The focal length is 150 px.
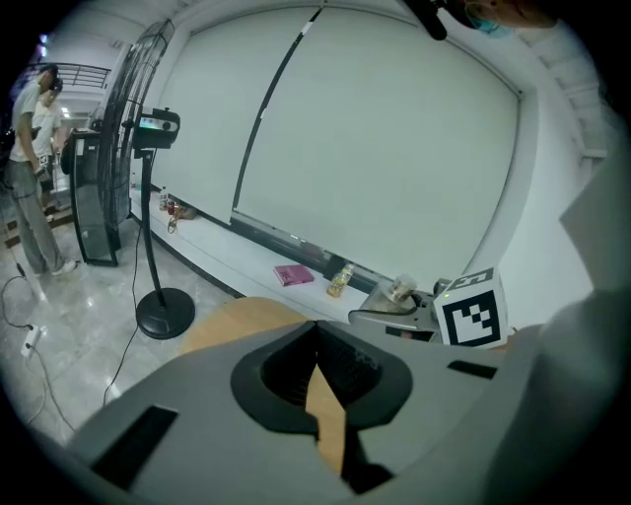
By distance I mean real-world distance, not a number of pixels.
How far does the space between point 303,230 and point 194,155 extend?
111.6cm

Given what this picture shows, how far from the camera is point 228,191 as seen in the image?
37.04 inches

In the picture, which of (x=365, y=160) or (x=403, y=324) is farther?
(x=365, y=160)

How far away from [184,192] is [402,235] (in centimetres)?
173.3

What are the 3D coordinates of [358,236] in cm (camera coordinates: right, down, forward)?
(25.7, -8.4, 86.5)

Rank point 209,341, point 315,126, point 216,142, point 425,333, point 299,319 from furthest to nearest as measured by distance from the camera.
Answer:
point 216,142
point 315,126
point 299,319
point 209,341
point 425,333

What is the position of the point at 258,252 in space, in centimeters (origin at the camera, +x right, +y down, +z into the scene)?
(-41.3, 2.0, 105.1)

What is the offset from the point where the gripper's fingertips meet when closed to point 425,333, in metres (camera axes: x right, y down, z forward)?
(0.116, 0.041, 0.022)

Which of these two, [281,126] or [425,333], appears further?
[281,126]

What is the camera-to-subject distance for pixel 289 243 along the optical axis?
1212 mm

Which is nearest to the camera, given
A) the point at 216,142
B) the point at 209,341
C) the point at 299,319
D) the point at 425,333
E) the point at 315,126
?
the point at 425,333

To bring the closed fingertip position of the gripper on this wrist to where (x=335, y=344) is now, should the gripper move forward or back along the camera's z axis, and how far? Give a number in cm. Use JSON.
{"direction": "back", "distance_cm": 3.4}

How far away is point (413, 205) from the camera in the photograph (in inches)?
29.22

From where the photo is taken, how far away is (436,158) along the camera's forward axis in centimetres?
62.4

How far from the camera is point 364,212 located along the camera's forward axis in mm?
815

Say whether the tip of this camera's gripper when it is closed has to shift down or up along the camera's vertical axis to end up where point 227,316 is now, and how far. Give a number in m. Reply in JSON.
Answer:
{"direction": "down", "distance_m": 0.192}

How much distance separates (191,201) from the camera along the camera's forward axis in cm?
102.9

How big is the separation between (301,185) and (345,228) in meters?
0.36

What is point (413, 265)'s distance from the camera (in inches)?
33.37

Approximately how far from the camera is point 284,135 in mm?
755

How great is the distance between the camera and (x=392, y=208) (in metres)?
0.77

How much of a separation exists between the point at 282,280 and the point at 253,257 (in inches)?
11.68

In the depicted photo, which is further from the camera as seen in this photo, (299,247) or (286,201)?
(299,247)

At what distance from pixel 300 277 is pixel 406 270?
688 mm

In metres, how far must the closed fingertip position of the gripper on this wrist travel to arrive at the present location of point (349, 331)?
0.03

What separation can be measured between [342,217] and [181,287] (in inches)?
49.72

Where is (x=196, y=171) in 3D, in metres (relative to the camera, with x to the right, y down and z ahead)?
(-0.959, -0.642, 0.933)
